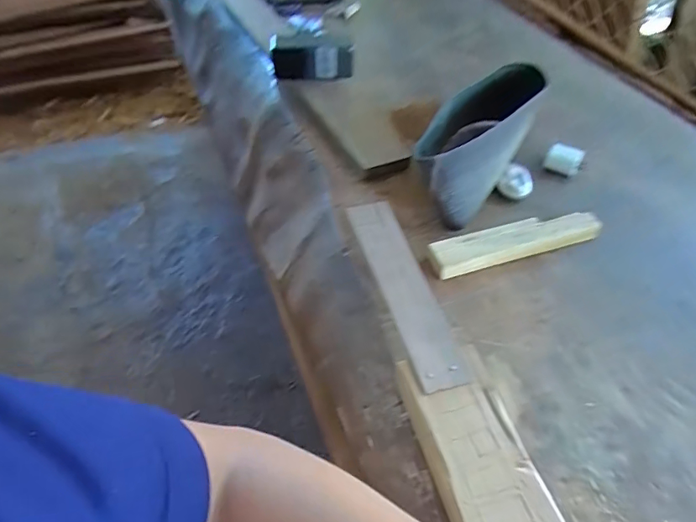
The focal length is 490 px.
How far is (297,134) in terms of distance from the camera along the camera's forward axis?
28.72 inches

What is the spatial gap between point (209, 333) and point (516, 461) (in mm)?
1070

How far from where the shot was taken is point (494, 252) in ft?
1.806

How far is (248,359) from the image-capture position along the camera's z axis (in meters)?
1.287

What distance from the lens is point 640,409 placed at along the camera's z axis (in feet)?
1.458

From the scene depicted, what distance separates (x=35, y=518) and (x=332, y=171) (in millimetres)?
529

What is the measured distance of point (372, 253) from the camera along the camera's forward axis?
50.5 cm

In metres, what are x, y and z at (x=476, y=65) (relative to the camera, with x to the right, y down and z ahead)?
(0.244, -0.372, 0.937)

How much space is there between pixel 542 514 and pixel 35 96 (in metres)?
2.759

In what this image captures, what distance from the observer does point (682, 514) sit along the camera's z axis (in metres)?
0.381

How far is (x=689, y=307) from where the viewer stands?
0.524 meters

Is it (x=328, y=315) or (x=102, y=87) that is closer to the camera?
(x=328, y=315)

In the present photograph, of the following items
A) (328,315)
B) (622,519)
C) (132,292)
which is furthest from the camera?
(132,292)

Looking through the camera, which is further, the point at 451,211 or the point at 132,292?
the point at 132,292

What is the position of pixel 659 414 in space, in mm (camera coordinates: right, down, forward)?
(278, 137, 441)

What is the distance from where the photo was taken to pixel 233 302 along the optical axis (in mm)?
1368

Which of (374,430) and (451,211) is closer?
(374,430)

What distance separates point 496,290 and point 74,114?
2.362m

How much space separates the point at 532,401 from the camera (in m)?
0.442

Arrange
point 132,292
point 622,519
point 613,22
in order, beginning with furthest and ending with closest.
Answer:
point 132,292 > point 613,22 > point 622,519

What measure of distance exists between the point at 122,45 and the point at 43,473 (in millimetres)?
2771

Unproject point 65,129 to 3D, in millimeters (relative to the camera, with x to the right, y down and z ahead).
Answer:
(-1344, -626, 2351)

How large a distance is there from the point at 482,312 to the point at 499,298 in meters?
0.029
